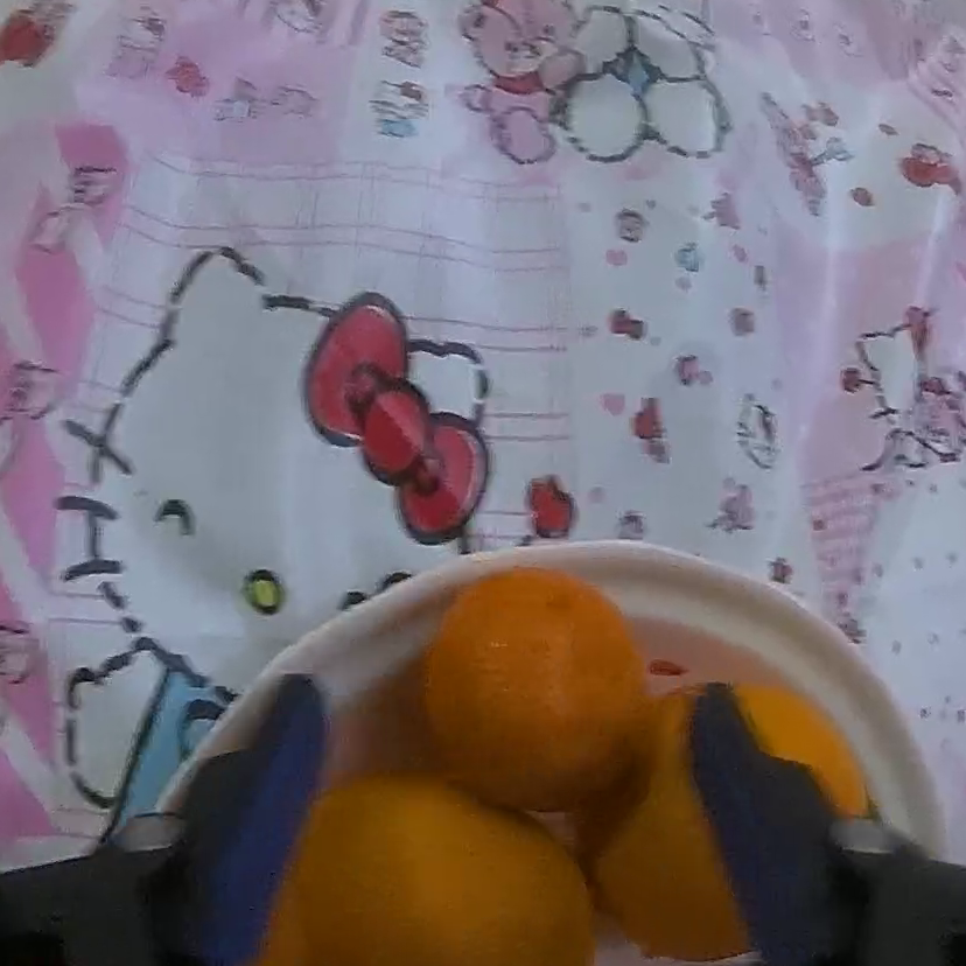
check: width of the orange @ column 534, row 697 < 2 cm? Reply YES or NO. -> NO
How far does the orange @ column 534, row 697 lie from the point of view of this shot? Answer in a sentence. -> The distance from the camera to the orange @ column 534, row 697 is 11.5 cm.
